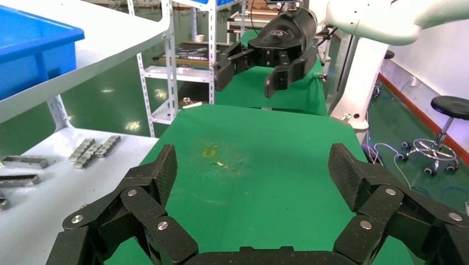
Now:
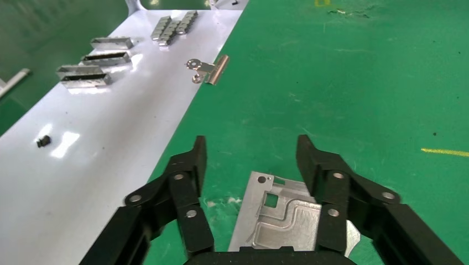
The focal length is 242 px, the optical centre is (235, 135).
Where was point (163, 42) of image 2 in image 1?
[79, 166]
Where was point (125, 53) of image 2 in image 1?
[36, 175]
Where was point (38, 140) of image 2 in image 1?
out of view
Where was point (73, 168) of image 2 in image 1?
out of view
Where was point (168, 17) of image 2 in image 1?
[92, 140]
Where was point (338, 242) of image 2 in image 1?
on the gripper
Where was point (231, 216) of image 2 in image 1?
out of view
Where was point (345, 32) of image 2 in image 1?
[217, 183]
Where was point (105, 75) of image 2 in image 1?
[4, 200]
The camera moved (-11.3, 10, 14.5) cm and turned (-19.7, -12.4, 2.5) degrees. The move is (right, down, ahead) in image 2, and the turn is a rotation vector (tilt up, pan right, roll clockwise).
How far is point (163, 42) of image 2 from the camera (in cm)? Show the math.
Match in image 1: (79, 166)
Lens distortion: small
Corrected for the turn = (79, 166) rotated by (19.7, 12.4, -2.5) degrees = (144, 88)
Shift in y = 88 − 42 = 46 px
Pixels from centre = 88 − 135 = -47 px
Depth = (focal length × move down − pixels from centre × move ahead) / shift = (242 × 10 − (-47) × 14.5) / 46 = (2420 − (-681.5)) / 46 = 3101.5 / 46 = 67.4 cm
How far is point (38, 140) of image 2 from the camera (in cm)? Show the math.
Match in image 1: out of view, so can't triangulate
Depth ≈ 48.8 cm
